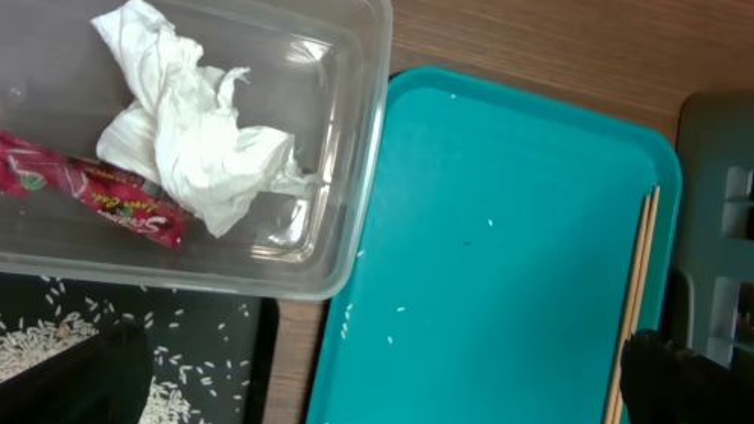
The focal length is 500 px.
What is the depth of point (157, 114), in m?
0.299
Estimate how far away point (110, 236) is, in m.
0.327
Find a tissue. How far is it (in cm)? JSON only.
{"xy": [172, 137], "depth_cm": 30.0}
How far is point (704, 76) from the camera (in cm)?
48.5
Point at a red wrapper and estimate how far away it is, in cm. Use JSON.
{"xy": [31, 170], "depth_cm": 30.1}
